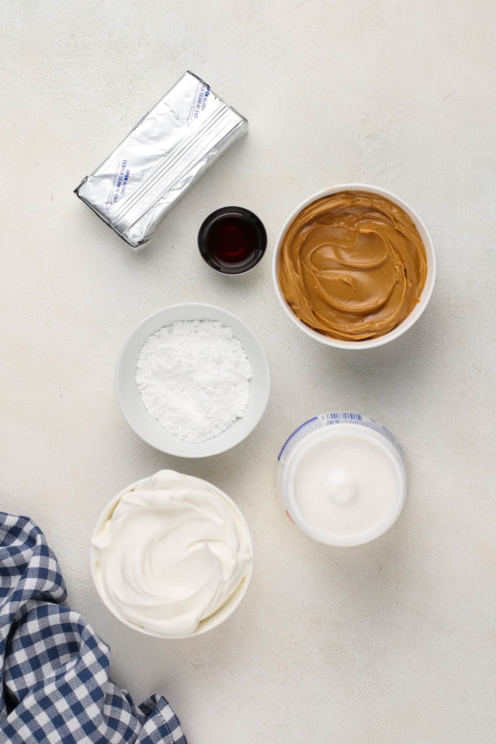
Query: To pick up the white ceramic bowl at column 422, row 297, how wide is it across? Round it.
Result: 0.11m.
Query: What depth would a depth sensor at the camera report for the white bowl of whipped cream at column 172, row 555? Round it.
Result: 0.54m.
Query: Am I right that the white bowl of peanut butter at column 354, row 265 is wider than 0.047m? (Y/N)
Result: Y.
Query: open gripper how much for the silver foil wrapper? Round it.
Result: 0.06m.
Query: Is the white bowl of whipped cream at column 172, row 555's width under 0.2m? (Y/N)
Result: Y.
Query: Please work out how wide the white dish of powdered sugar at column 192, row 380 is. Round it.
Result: 0.11m.
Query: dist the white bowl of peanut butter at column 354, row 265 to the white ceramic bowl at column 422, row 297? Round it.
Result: 0.05m.
